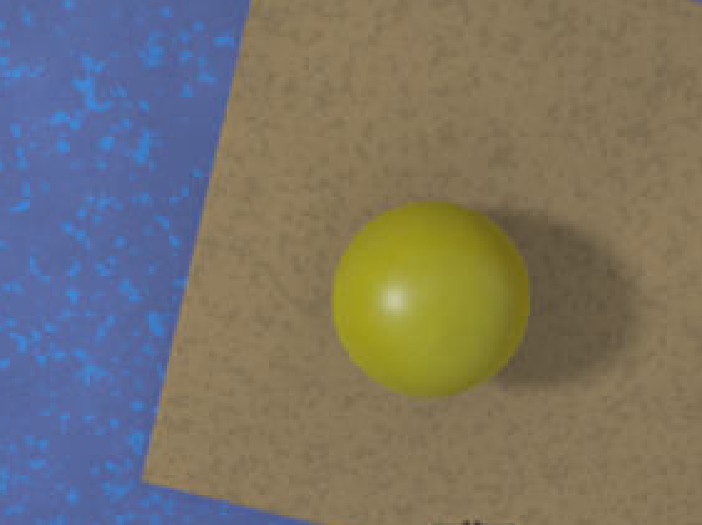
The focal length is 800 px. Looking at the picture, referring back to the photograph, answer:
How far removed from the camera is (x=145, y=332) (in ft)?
0.72

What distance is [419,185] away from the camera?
0.19 meters

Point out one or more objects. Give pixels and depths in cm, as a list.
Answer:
- ball [431,299]: 15.4 cm
- box [613,197]: 19.3 cm

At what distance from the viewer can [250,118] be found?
18.7 cm

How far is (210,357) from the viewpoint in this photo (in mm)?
199

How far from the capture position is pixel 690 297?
0.654 ft

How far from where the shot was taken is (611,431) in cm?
20.7

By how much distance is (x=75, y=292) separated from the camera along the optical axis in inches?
8.58

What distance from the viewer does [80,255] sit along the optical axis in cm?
21.6
